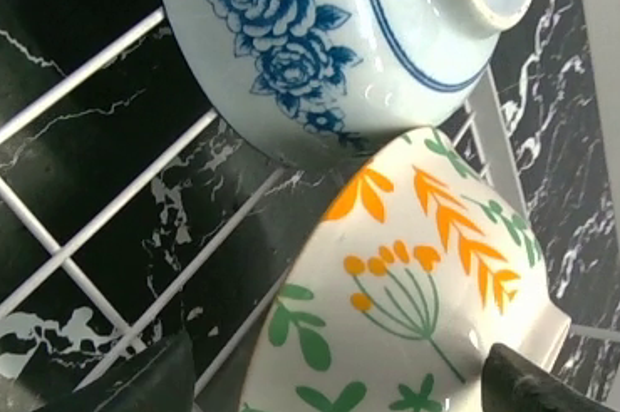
Is the gripper positioned right of where the floral bowl at (404, 285) is?
(A) No
(B) Yes
Answer:
A
Is the dish rack at (604, 32) right or left of the gripper's fingertips from this viewpoint?
(A) right
(B) left
Answer:
A
The dish rack at (604, 32): which way does the blue-rose bowl at (322, 0) have to move to get there, right or left?
(A) left
(B) right
Answer:
B
vertically in the picture, does the blue-rose bowl at (322, 0) go down or up to reach the floral bowl at (404, 285)?
(A) down
(B) up
Answer:
A
